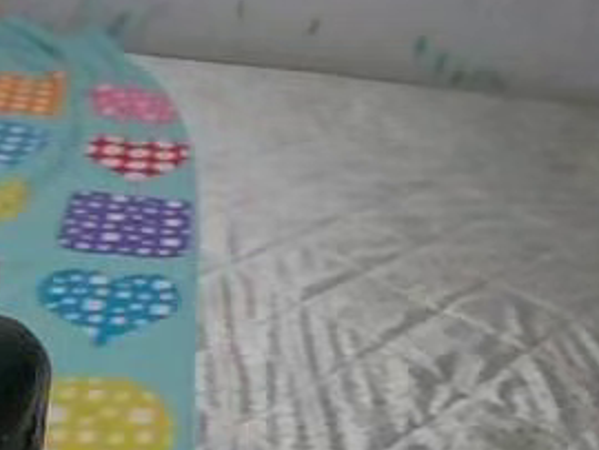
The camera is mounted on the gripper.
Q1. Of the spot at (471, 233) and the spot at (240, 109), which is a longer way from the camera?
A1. The spot at (240, 109)

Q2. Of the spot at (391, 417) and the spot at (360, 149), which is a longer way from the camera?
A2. The spot at (360, 149)

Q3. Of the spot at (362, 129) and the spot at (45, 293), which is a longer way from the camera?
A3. The spot at (362, 129)

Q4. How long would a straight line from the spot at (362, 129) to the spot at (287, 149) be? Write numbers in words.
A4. Sixteen centimetres

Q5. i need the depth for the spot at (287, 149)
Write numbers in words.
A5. One hundred nineteen centimetres

